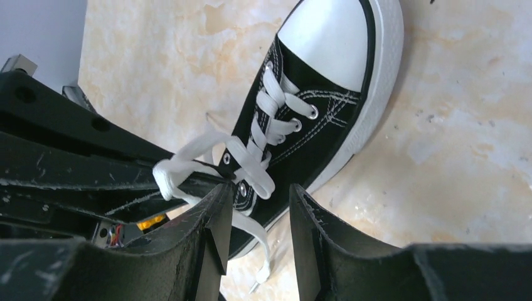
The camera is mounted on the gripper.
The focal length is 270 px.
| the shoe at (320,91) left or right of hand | Right |
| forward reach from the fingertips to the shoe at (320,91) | 1.9 in |
